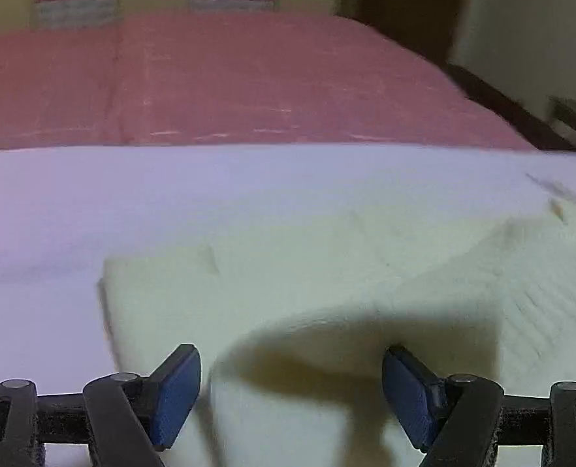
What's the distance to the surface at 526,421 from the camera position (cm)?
Roughly 8.6 centimetres

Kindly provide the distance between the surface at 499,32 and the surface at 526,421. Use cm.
Roughly 339.5 centimetres

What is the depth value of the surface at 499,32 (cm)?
Roughly 286.2 centimetres

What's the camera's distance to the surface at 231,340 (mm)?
Roughly 172 millimetres

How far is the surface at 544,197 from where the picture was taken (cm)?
Roughly 30.5 centimetres

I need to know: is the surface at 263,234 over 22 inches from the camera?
No

